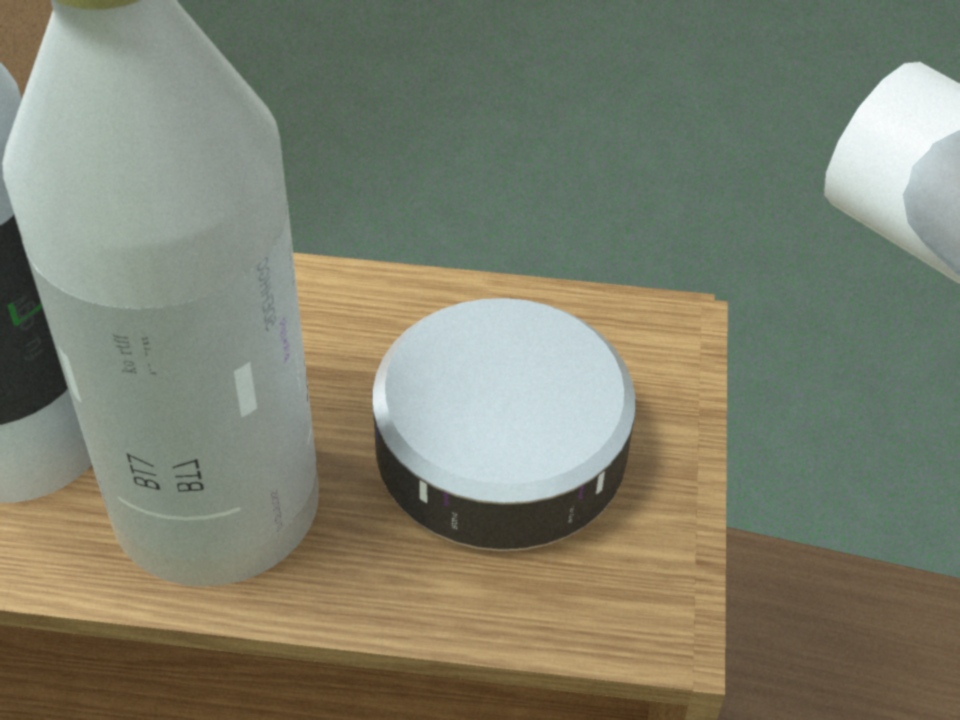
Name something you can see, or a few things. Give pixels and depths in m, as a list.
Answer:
- can (502, 423): 0.449 m

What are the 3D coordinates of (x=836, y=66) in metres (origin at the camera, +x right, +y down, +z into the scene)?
(0.616, -0.507, 2.470)

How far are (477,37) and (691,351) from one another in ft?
6.776

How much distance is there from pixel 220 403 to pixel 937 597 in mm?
543

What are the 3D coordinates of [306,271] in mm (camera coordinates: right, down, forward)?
(-66, -33, 539)

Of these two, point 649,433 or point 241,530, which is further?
point 649,433

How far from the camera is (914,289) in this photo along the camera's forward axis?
6.972 ft

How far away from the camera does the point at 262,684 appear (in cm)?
58.7

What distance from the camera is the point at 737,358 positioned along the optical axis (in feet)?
6.658

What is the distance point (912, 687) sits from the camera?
76.4cm

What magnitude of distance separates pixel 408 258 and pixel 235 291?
1792 millimetres

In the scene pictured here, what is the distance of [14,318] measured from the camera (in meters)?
0.412

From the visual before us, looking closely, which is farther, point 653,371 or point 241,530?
point 653,371

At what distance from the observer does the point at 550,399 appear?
17.96 inches

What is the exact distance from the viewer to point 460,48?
2.482 m

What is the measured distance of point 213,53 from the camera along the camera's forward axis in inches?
13.36

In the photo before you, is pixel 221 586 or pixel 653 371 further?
pixel 653 371

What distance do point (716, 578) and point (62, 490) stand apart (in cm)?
21.5
